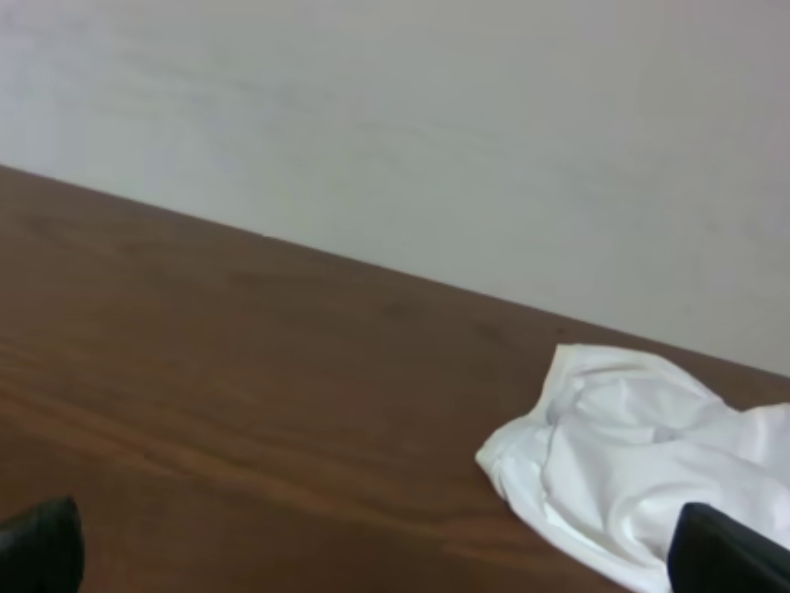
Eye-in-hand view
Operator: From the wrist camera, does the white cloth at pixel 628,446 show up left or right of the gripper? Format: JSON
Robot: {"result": "right"}
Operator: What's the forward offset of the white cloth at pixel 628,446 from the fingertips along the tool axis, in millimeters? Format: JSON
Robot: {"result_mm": 229}
